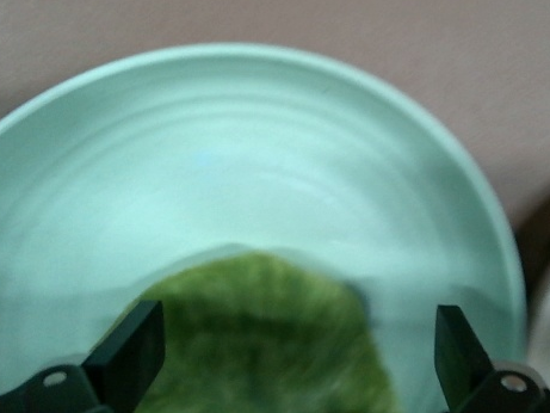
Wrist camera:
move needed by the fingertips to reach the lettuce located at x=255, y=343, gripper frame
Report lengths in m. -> Left 0.015 m; down 0.004 m; back 0.003 m
